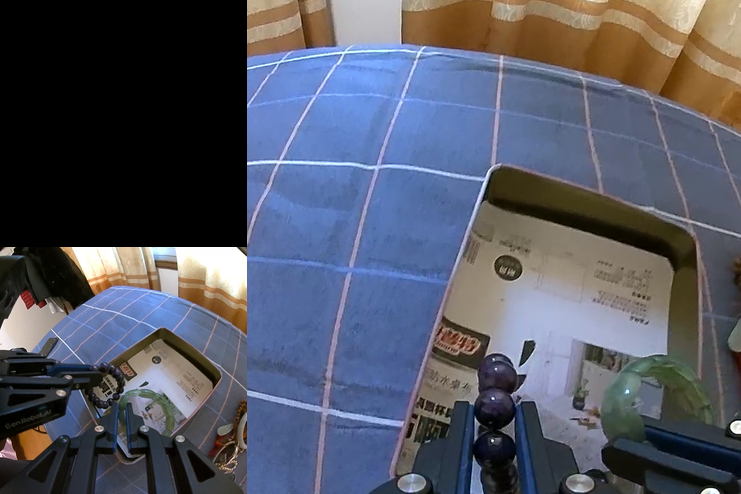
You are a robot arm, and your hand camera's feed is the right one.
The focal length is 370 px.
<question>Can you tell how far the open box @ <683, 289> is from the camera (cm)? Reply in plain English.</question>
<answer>In this image, the depth of the open box @ <683, 289> is roughly 23.0 cm.</answer>
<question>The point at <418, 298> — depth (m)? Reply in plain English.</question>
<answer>In this image, the depth of the point at <418, 298> is roughly 0.224 m.</answer>
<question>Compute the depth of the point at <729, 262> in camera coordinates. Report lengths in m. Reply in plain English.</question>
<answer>From where the picture was taken, the point at <729, 262> is about 0.286 m away.</answer>
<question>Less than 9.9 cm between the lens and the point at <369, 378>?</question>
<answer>no</answer>
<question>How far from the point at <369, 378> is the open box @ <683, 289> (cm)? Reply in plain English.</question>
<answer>The open box @ <683, 289> and the point at <369, 378> sit about 21.5 cm from each other.</answer>
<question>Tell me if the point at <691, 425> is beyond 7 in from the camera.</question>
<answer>no</answer>
